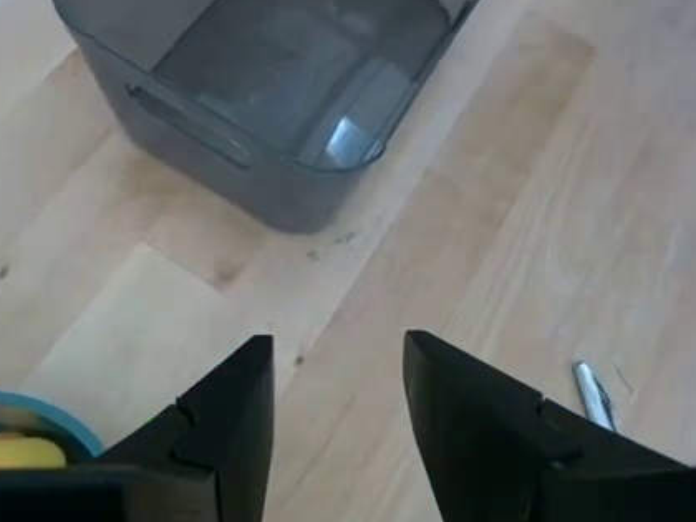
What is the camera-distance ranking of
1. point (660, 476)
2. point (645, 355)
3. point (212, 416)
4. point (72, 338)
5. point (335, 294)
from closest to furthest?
1. point (660, 476)
2. point (212, 416)
3. point (72, 338)
4. point (335, 294)
5. point (645, 355)

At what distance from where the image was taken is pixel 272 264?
0.814 feet

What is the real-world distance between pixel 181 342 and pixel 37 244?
0.262ft

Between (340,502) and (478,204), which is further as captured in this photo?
(478,204)

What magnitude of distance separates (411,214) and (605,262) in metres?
0.10

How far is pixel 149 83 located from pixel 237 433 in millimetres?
156

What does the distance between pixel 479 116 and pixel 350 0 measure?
0.328ft

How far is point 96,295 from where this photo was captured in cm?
22.6

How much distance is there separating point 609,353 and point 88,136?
271 millimetres

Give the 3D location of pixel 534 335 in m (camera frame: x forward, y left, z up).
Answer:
(0.265, -0.087, -0.035)

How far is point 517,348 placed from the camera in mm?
260

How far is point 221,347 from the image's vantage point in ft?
0.76

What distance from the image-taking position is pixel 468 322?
25.9cm

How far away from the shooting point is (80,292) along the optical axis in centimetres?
22.4

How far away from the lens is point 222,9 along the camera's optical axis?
28.8 centimetres

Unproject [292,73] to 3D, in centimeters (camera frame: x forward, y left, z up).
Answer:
(28.5, 3.0, 10.0)

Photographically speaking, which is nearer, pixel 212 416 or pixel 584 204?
pixel 212 416

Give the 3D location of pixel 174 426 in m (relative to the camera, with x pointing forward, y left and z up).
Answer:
(0.066, 0.022, -0.021)

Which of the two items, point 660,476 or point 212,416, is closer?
point 660,476

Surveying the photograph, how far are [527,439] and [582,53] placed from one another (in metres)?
0.32

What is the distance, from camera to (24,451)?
0.605ft

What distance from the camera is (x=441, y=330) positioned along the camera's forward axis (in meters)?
0.26

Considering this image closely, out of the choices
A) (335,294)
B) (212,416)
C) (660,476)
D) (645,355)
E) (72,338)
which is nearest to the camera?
(660,476)
